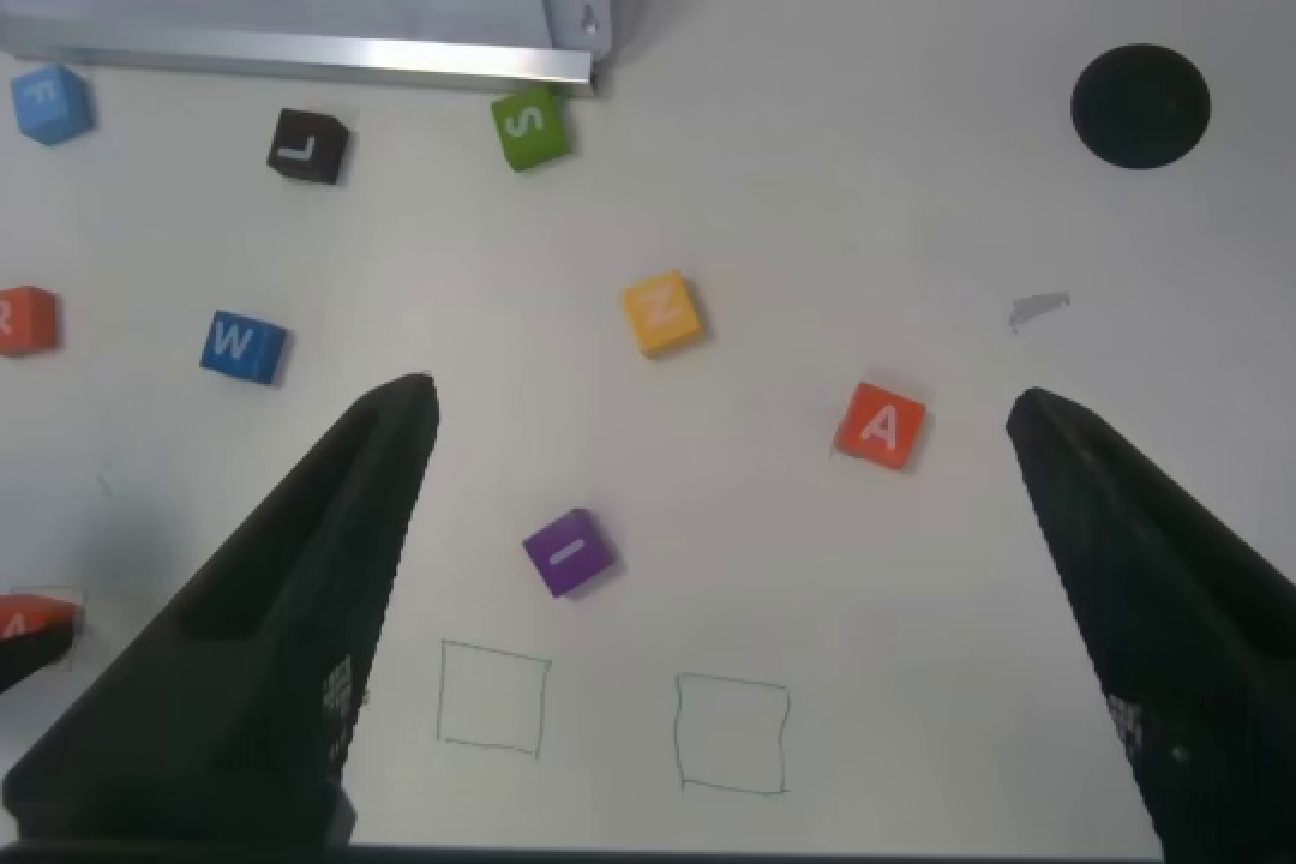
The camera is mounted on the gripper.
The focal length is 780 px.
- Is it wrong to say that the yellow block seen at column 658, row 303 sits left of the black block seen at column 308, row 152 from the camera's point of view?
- Yes.
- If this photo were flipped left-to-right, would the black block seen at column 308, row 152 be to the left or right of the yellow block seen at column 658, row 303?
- Right.
